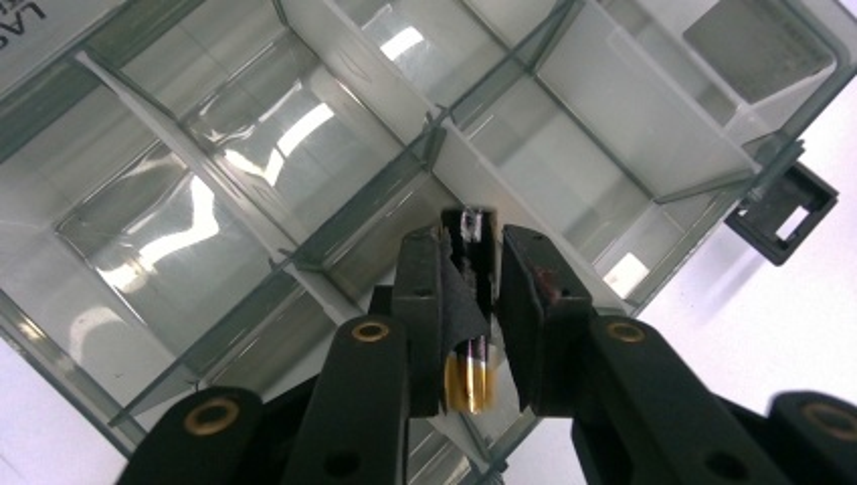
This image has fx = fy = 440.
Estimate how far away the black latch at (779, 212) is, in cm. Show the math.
Physical size ~ 2.7 cm
Edges: (752, 244), (813, 174)
Apparent size = sqrt((813 - 752)**2 + (244 - 174)**2) = 93 px
Depth = focal length * physical size / apparent size = 440 * 2.7 / 93 = 12.8 cm
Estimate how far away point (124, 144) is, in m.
0.13
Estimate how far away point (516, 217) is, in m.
0.10
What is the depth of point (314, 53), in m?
0.14
